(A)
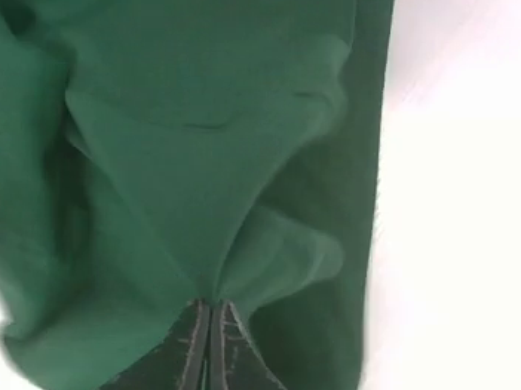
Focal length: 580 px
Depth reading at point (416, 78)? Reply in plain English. About 35cm.
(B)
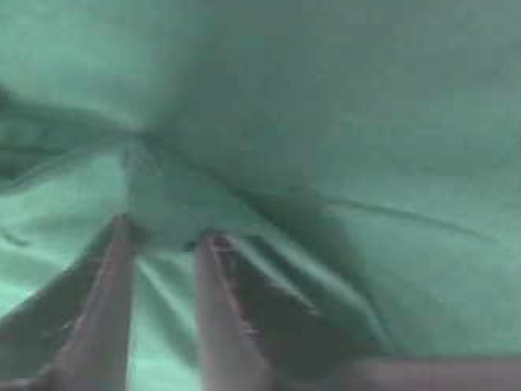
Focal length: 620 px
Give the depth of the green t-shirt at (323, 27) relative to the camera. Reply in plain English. Estimated at 12cm.
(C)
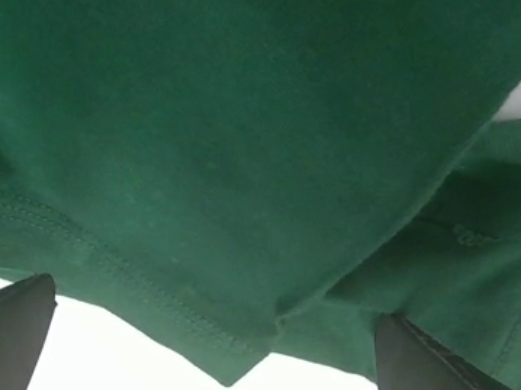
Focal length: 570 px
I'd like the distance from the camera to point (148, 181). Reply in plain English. 12cm, roughly.
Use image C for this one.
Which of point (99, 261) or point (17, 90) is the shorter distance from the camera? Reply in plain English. The closer one is point (17, 90).
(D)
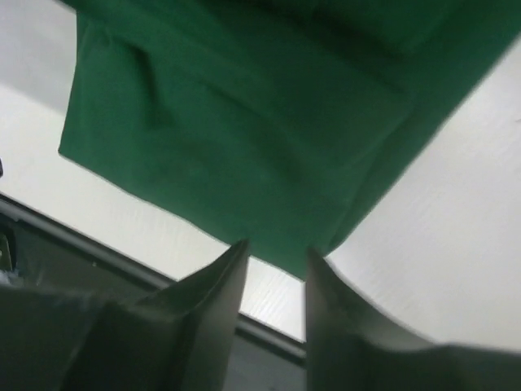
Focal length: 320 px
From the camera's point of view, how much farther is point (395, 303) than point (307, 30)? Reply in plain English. 12cm farther.
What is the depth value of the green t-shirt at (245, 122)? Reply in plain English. I'd estimate 19cm.
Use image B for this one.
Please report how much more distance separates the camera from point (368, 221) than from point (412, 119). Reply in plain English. Depth difference is 2cm.
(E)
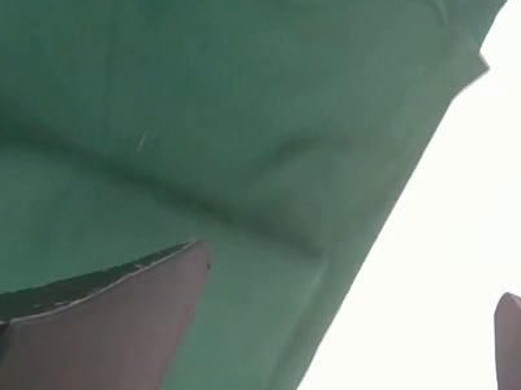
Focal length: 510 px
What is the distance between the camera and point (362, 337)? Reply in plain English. I'd say 32cm.
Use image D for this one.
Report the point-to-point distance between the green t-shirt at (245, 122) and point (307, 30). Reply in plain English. Straight line: 6cm.
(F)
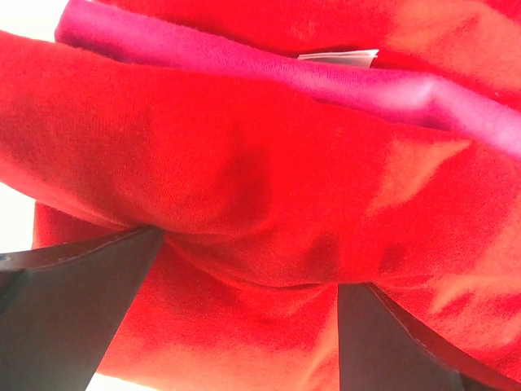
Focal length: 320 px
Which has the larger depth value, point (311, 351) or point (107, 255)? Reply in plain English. Point (311, 351), it's more distant.
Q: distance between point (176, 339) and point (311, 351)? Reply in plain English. Roughly 7cm.
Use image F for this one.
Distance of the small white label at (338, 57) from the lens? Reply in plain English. The small white label at (338, 57) sits about 14cm away.
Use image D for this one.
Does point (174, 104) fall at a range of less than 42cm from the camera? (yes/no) yes
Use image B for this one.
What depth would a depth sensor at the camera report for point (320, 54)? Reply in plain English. 12cm from the camera.
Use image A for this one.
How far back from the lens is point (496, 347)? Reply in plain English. Maybe 39cm.
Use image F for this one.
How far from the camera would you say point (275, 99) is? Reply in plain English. That's 12cm.
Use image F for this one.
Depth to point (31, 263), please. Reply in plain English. I'd say 8cm.
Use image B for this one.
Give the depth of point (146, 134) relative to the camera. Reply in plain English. Looks like 14cm.
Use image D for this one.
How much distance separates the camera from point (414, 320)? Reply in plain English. Somewhere near 29cm.
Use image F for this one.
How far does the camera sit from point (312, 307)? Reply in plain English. 16cm from the camera.
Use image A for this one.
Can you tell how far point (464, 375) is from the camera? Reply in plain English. Around 39cm.
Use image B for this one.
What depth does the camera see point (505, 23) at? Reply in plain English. Depth: 11cm.
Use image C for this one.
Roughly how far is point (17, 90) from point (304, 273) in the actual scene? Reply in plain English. Best guess: 7cm.
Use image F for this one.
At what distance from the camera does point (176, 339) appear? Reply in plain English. Roughly 16cm from the viewpoint.
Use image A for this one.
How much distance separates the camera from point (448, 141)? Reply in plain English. Estimated at 35cm.
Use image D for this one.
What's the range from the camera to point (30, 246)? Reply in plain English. Depth: 31cm.
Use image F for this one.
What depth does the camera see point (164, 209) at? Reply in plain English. Estimated at 13cm.
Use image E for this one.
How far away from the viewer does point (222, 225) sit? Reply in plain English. 26cm.
